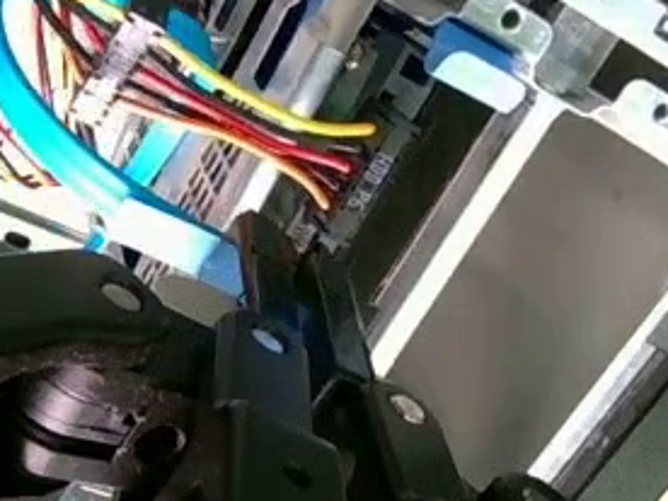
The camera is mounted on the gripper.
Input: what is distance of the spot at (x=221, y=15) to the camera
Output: 10.2 inches
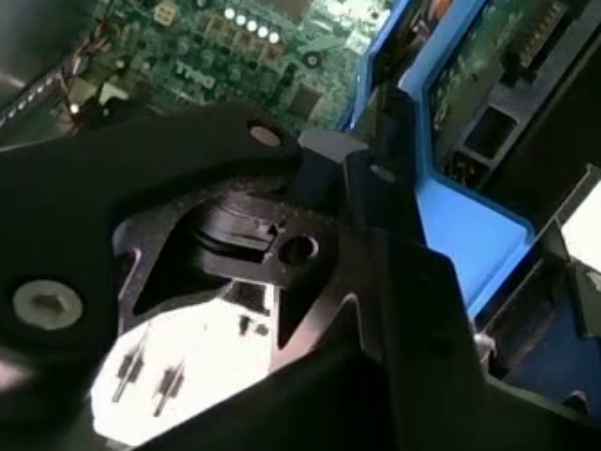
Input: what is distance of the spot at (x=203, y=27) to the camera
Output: 17.5 inches
